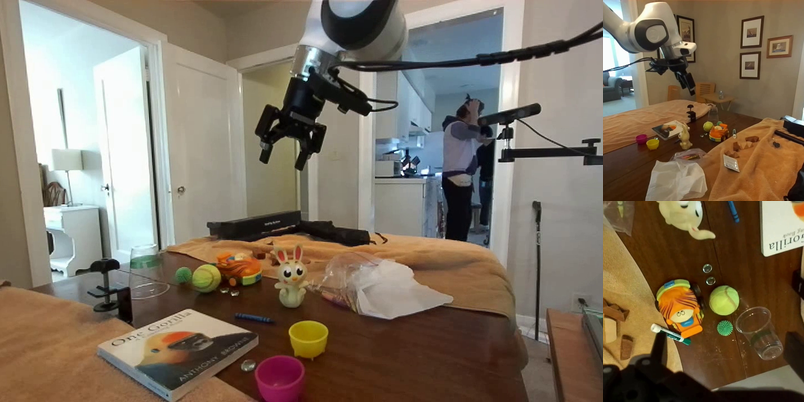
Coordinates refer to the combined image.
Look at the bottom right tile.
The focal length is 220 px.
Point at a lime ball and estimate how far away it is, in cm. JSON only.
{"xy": [723, 300], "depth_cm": 43.9}
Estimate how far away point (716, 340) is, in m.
0.597
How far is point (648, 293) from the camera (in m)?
0.451
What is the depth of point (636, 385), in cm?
11.3
